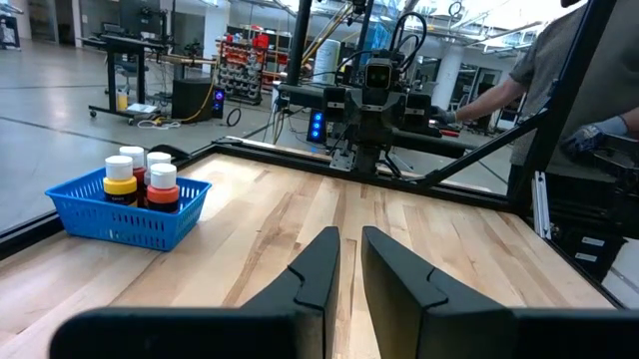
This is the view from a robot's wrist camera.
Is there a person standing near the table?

Yes, someone is standing on the right side behind the table.

Advance the TCP 4 in along its approach direction: would it remain short of the blue basket seen at <90, 215>? Return JSON.

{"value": true}

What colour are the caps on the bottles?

The caps on the bottles are white.

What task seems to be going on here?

The gripper is over a mostly clear tabletop and not holding anything, so it may be about to handle the bottles, but no task is clearly under way yet.

By how much, and which way, is the blue basket seen at <90, 215> off to the side of the gripper in inches? Return JSON. Use signs: + is left.

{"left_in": 10.8}

